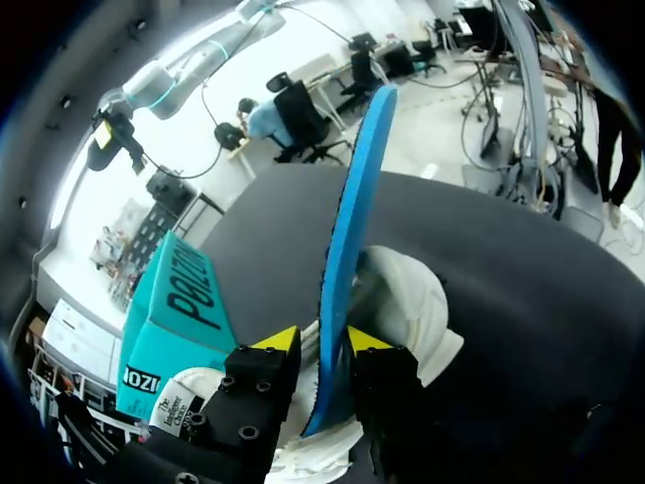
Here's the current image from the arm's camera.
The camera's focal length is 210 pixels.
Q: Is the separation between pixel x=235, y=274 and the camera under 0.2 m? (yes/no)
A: No
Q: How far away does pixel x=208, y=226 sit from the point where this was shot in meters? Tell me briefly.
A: About 2.72 m.
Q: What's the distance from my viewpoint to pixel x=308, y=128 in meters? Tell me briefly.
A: It's about 1.77 m away.
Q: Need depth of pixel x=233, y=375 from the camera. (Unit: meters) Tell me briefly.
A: About 0.07 m.
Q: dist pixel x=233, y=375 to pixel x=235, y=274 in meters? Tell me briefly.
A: Somewhere around 0.40 m.
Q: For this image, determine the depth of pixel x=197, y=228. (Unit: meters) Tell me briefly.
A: The camera is 2.62 m from pixel x=197, y=228.
